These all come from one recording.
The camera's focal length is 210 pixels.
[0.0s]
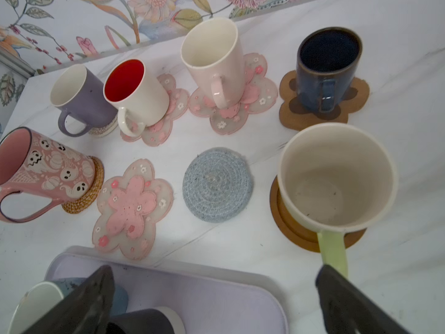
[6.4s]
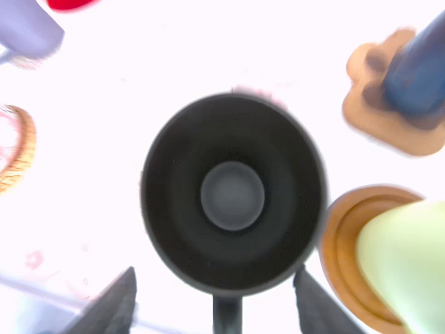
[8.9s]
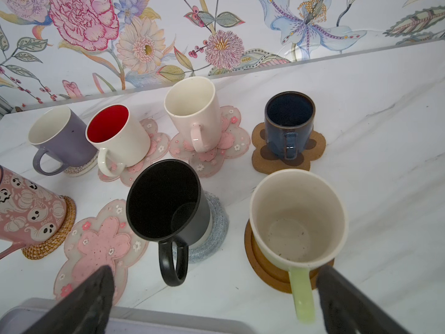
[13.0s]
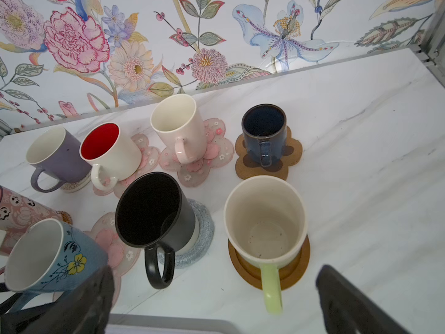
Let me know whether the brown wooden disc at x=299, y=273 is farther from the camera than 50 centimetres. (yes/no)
no

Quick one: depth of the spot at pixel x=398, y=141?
about 33.3 centimetres

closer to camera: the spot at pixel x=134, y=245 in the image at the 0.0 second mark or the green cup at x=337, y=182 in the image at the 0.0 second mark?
the green cup at x=337, y=182 in the image at the 0.0 second mark

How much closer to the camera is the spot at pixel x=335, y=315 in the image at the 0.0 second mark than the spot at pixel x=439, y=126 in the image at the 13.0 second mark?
24.4 centimetres

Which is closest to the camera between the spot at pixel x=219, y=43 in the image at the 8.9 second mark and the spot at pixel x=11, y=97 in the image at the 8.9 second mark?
the spot at pixel x=219, y=43 in the image at the 8.9 second mark

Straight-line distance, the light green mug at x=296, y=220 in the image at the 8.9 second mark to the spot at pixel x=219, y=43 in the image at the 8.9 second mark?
about 39.0 centimetres

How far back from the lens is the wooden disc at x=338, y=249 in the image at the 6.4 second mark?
about 18.1 centimetres

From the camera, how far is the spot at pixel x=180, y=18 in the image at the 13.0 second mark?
about 42.2 centimetres

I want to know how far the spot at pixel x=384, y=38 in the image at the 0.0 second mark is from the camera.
about 30.8 centimetres

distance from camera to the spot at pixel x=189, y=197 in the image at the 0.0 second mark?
about 31.4 centimetres

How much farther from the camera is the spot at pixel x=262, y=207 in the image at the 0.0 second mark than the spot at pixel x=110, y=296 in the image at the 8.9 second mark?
19.1 centimetres

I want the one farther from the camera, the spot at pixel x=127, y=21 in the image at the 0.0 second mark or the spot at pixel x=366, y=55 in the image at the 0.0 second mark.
the spot at pixel x=127, y=21 in the image at the 0.0 second mark

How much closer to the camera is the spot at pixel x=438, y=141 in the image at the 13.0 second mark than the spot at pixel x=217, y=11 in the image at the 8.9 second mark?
9.1 centimetres

